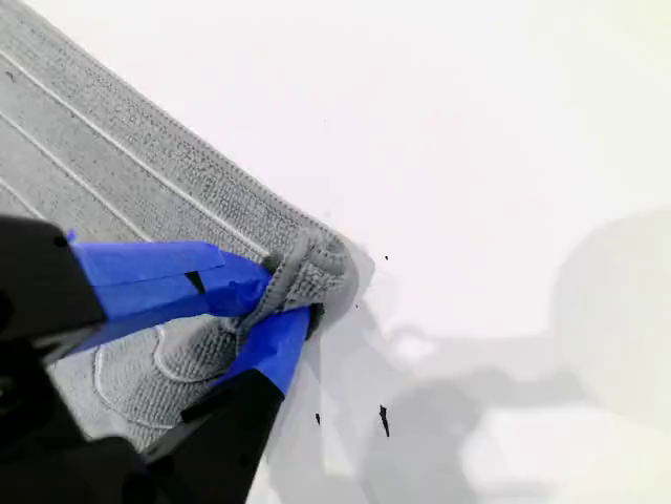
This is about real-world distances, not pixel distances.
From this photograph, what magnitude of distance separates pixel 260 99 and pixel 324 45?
1.04 inches

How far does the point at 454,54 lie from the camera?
0.140 m

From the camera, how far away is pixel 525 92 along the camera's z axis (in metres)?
0.133

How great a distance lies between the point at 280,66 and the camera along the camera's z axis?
6.05 inches

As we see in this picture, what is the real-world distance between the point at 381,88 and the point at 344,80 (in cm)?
1.2

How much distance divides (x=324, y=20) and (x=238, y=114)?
4.1 cm

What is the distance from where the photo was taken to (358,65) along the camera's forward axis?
14.7 centimetres

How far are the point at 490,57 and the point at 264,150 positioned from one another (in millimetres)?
73

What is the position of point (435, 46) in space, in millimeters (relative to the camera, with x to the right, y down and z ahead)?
(29, -61, 141)

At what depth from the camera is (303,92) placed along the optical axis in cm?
15.0

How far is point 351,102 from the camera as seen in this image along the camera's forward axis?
0.478ft

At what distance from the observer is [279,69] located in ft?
0.504

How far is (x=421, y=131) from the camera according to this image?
13.9 cm

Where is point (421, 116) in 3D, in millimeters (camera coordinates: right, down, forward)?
(24, -40, 140)

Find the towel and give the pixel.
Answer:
(116,169)
